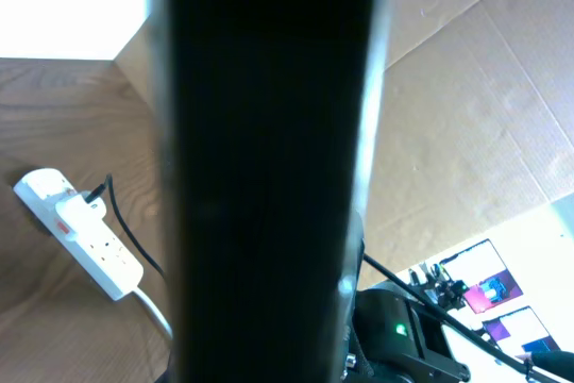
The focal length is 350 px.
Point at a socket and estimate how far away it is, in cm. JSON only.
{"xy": [70, 217], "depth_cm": 42.9}
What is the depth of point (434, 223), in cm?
75.0
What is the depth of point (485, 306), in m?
2.476
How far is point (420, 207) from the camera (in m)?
0.746
